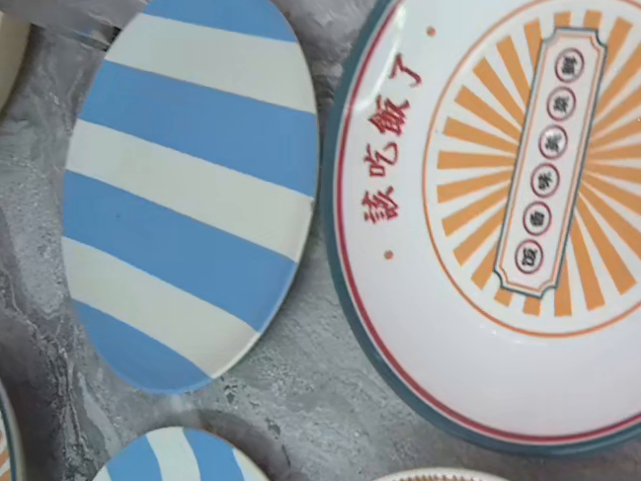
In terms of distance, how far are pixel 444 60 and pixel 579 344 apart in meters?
0.131

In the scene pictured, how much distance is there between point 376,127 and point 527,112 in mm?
71

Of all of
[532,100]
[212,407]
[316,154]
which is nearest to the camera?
[532,100]

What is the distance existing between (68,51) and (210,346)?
0.780 ft

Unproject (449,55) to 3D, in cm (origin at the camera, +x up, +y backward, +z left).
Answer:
(7.5, -29.0, -5.6)

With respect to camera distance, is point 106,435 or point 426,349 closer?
point 426,349

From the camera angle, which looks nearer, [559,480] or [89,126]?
[559,480]

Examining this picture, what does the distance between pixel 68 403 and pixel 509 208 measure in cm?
31.4

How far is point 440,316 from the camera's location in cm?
27.5

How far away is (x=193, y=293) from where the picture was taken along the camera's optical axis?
39.4cm

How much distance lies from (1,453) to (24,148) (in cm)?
18.4

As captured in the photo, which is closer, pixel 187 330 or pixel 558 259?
pixel 558 259

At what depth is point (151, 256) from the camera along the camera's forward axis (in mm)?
423

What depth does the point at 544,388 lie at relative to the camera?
23.2cm

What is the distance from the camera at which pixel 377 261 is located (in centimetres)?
29.5

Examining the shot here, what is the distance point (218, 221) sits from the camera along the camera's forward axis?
38.7 cm

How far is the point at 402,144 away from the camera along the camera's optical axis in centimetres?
30.1

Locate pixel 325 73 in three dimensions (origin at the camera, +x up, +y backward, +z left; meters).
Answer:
(0.077, -0.352, -0.006)

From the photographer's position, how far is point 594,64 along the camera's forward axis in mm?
242

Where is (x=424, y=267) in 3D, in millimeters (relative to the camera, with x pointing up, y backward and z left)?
(-10, -287, -44)

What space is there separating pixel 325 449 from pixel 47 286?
24.7 cm

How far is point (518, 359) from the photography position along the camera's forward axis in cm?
24.7

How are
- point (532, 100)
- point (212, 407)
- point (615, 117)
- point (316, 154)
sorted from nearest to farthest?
point (615, 117) → point (532, 100) → point (316, 154) → point (212, 407)
